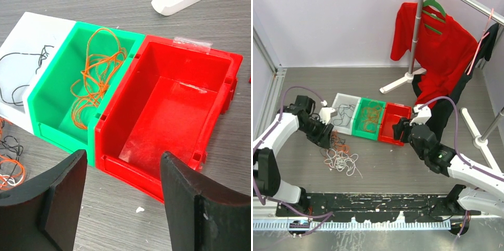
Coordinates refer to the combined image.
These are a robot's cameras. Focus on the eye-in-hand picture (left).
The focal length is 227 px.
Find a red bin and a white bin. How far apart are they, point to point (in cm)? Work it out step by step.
Red bin: at (184, 47), depth ≈ 26.7 cm
White bin: at (9, 111), depth ≈ 37.0 cm
Offset in the image plane ≈ 26.9 cm
Depth offset = 37.0 − 26.7 = 10.3 cm
Distance = √(offset in the image plane² + depth offset²) = √(26.9² + 10.3²) = 28.8 cm
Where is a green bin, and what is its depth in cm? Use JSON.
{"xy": [59, 133], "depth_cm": 31.9}
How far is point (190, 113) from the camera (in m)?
0.316
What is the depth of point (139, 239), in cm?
28.0
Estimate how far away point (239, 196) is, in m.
0.074
